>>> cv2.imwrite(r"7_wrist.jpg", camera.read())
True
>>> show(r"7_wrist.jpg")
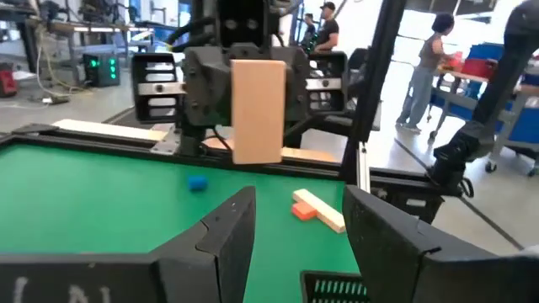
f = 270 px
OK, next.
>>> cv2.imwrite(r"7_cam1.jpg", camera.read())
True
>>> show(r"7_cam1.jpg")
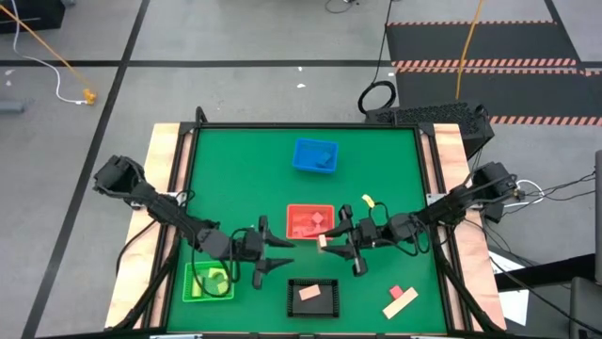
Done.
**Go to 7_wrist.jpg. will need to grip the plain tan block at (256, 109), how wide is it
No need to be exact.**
It's about 3 cm across.

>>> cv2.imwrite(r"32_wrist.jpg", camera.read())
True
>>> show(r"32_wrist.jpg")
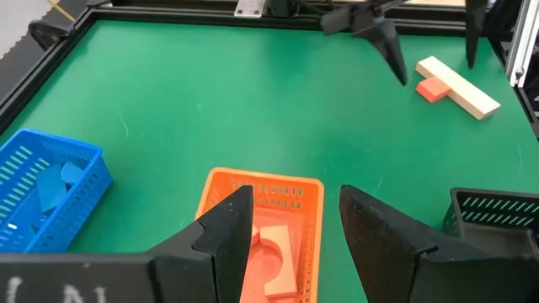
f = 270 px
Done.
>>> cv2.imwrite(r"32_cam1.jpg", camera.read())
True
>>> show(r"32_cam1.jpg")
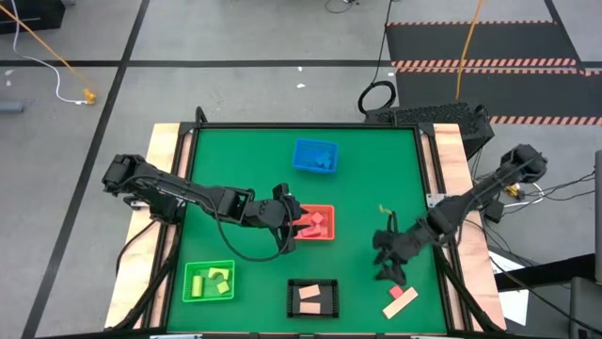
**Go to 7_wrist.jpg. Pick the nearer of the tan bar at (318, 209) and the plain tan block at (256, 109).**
The plain tan block is nearer the lens.

